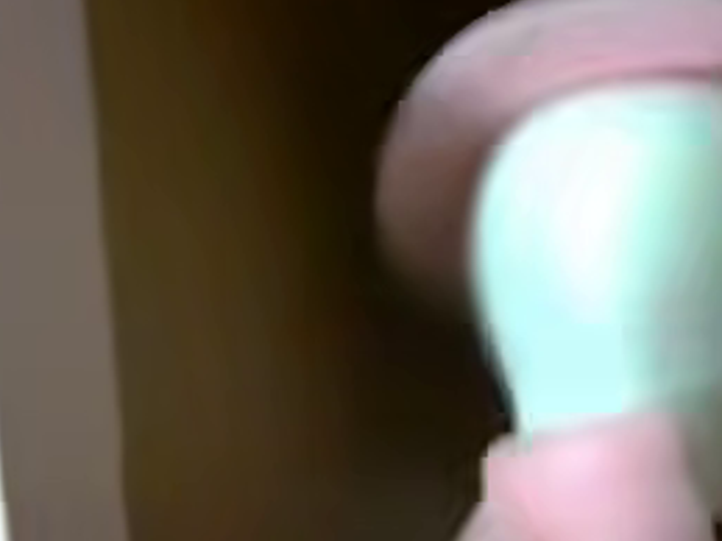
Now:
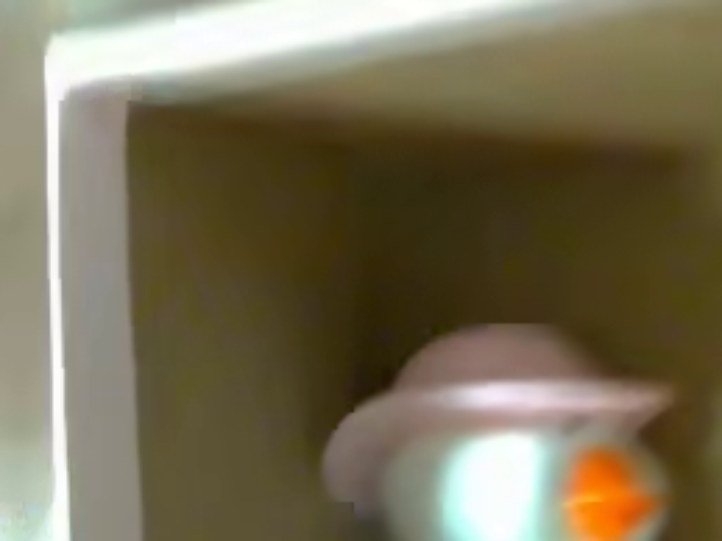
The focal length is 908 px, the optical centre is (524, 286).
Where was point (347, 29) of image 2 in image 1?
out of view
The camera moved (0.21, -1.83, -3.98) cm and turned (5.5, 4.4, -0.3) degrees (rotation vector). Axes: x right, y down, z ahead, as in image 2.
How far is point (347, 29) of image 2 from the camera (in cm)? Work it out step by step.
Same point in image 1: out of view, so can't triangulate
Estimated depth ≈ 11.7 cm
